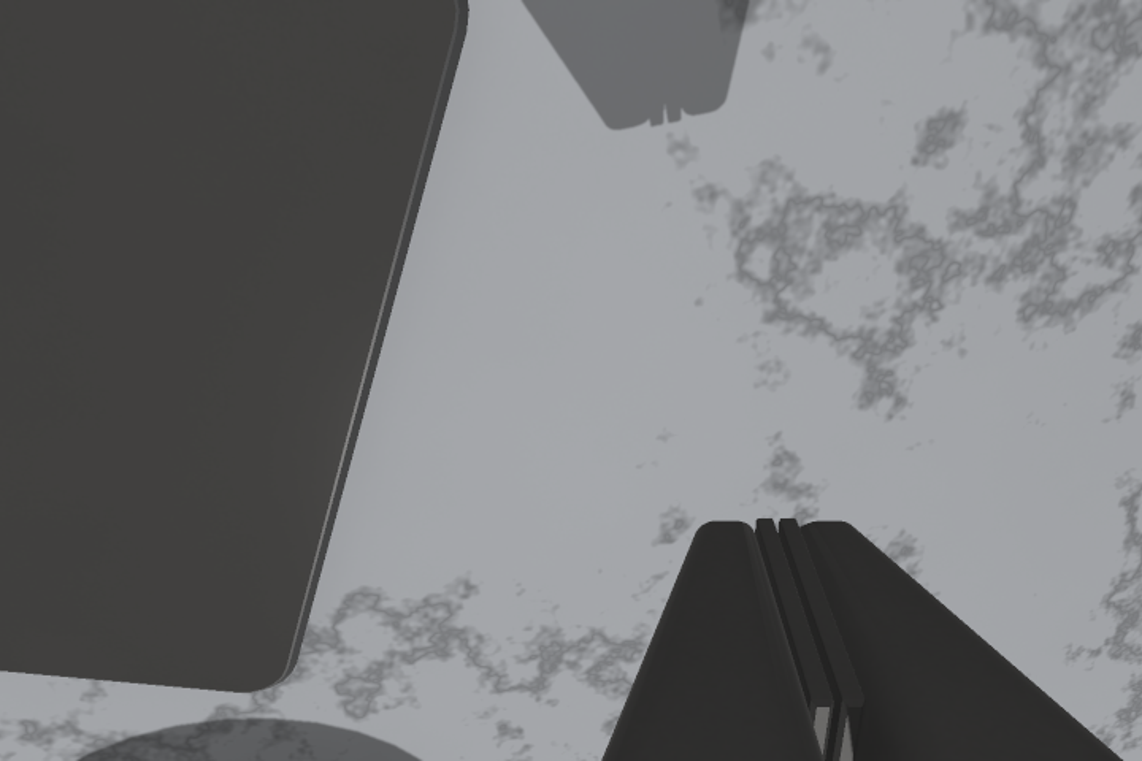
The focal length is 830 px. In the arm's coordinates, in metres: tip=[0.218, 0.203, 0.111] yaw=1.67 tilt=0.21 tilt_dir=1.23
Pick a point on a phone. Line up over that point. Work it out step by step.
Phone: at (159, 317)
Where the gripper would land: (657, 343)
Gap right in the image ≈ -0.086 m
Gap up in the image ≈ 0.017 m
Image right, in the arm's axes = (cos(yaw), sin(yaw)) = (cos(1.67), sin(1.67)) = (-0.099, 0.995)
Image up, in the arm's axes = (-sin(yaw), cos(yaw)) = (-0.995, -0.099)
Move = gap right × image right + gap up × image up = -0.086 × (-0.099, 0.995) + 0.017 × (-0.995, -0.099) = (-0.008, -0.087) m
Goal = tip + move = (0.218, 0.203) + (-0.008, -0.087) = (0.210, 0.116) m
Length of the move = √((-0.008)² + (-0.087)²) = 0.087 m
Lined up before moving (within 0.02 m)? 0.087 ≥ 0.02, so no
